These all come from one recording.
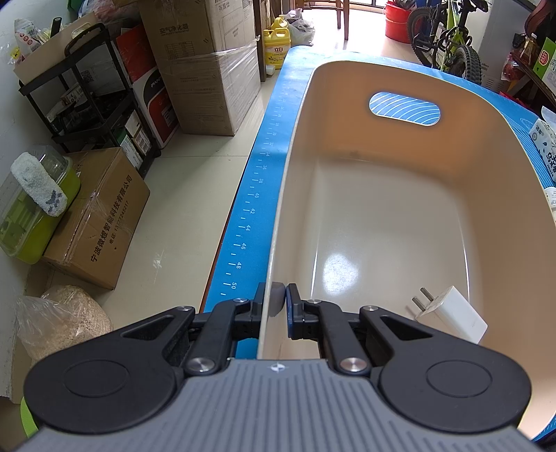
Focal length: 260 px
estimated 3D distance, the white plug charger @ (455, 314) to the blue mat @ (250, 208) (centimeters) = 20.5
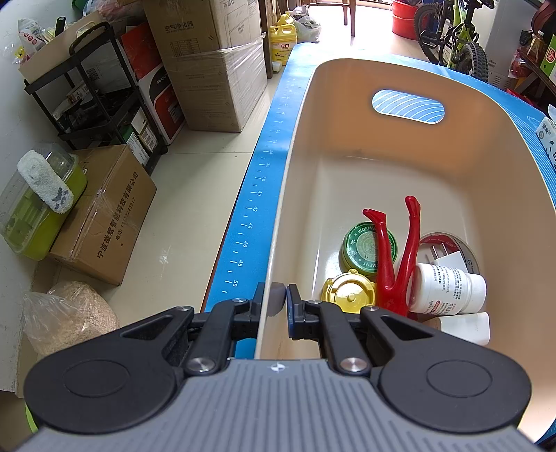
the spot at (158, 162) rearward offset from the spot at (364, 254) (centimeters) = 72.9
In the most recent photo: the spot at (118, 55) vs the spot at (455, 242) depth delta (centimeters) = 34.9
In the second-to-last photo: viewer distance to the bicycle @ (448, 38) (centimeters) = 61.0
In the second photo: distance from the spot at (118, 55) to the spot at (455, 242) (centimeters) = 93.2
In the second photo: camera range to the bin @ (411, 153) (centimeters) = 25.6
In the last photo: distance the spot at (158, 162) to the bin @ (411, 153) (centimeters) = 94.4
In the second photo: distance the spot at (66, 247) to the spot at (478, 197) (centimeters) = 83.3
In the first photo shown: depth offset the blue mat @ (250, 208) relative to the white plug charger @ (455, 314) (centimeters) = 9.7
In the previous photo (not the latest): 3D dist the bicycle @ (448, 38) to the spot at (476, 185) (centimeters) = 86.8
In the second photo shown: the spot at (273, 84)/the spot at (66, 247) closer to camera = spot at (66, 247)
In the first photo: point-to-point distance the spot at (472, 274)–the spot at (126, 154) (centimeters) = 96.5
